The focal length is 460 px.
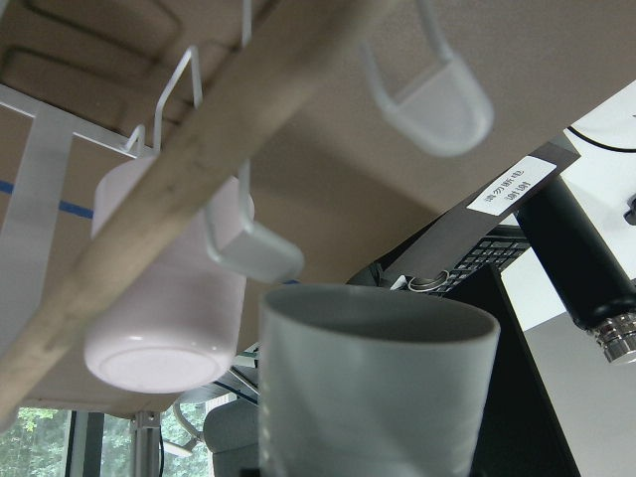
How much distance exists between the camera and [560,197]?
0.54m

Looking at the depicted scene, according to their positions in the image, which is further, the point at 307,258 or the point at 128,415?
the point at 128,415

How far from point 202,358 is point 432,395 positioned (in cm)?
9.4

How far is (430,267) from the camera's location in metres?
0.56

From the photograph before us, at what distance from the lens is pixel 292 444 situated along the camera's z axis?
124mm

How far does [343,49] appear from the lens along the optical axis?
7.4cm

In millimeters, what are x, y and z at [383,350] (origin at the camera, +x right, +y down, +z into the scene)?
(16, 28, 115)

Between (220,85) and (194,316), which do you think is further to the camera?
(194,316)

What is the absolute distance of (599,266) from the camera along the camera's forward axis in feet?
1.61

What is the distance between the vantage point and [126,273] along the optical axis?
0.11m

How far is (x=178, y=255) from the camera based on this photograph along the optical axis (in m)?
0.17

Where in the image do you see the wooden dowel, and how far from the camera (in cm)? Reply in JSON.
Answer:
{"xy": [199, 199], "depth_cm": 9.2}

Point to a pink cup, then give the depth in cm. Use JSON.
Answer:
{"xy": [164, 318], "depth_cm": 16.2}

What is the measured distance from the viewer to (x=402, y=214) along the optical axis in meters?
0.40

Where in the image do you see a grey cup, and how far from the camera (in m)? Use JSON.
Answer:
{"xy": [378, 387], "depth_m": 0.115}

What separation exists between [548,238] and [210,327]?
473 millimetres

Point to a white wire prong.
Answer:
[248,249]

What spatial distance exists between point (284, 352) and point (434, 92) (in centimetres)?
8.5

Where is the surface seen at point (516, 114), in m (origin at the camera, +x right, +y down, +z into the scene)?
(0.142, -0.088, 0.332)

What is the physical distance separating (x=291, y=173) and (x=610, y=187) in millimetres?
503

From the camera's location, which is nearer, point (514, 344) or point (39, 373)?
point (39, 373)
